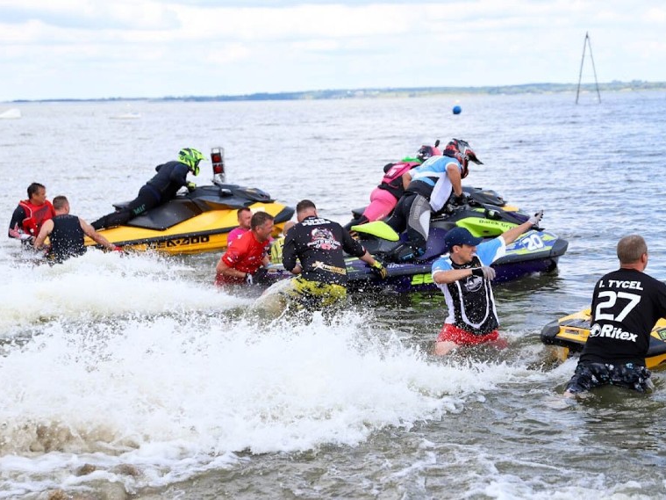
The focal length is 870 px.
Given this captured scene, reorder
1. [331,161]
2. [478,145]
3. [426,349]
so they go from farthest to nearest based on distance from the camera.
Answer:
[478,145]
[331,161]
[426,349]

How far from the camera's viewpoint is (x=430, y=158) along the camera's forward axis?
12.3 meters

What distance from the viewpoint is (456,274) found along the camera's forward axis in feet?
26.0

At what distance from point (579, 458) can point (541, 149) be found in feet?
118

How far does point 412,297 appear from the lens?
11.7 metres

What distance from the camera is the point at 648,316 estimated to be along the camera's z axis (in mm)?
6521

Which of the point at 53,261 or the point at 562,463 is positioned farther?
the point at 53,261

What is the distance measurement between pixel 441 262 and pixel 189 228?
8119mm

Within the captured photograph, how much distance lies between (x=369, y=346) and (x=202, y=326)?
7.71 ft

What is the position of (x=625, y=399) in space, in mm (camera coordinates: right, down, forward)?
(2382, 1216, 7041)

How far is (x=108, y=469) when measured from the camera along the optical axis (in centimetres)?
589

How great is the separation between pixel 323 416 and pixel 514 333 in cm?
363

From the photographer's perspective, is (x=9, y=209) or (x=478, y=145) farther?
(x=478, y=145)

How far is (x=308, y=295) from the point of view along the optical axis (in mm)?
9715

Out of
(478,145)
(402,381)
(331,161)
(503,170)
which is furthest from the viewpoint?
(478,145)

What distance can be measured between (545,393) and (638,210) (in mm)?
13049

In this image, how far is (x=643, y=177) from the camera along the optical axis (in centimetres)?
2610

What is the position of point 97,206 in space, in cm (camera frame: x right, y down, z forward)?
(-659, -121, 2440)

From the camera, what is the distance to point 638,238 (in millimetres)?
6553

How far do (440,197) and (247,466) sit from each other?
6610 millimetres

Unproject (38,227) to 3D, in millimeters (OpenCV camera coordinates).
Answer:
(-4925, -381, 14556)

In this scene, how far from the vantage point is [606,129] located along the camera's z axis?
181ft

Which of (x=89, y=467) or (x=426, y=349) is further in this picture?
(x=426, y=349)
